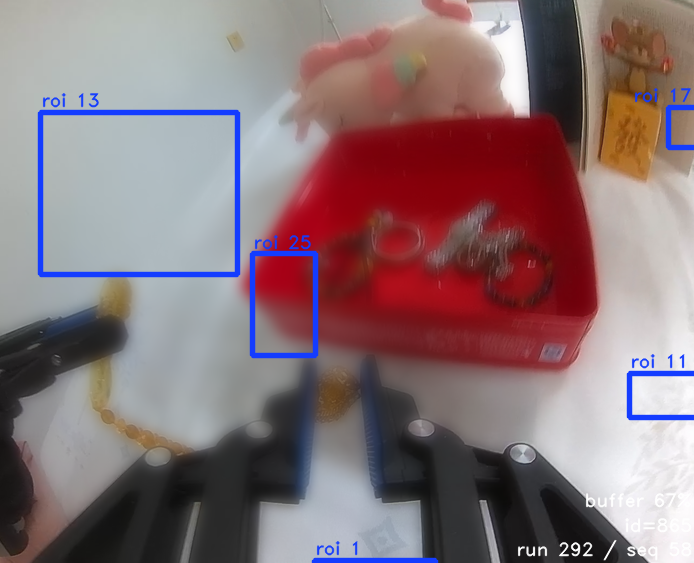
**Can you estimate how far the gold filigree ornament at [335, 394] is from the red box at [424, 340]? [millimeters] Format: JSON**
{"result_mm": 100}

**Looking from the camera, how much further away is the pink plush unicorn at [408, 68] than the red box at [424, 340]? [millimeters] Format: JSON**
{"result_mm": 113}

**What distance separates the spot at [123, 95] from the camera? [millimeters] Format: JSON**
{"result_mm": 821}

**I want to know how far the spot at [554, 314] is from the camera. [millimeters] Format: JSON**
{"result_mm": 212}

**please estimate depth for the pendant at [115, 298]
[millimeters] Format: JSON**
{"result_mm": 136}

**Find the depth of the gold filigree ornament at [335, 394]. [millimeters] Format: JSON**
{"result_mm": 124}

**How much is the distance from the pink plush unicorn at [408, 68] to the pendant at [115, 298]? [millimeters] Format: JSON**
{"result_mm": 363}

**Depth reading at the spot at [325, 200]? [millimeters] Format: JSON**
{"result_mm": 357}

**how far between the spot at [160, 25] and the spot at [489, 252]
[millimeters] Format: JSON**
{"result_mm": 1393}

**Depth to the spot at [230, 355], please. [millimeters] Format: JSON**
{"result_mm": 302}

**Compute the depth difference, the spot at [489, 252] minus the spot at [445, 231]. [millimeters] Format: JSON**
{"result_mm": -41}

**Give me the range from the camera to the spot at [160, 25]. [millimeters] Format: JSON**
{"result_mm": 838}

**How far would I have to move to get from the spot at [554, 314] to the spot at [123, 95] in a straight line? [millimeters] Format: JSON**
{"result_mm": 1289}

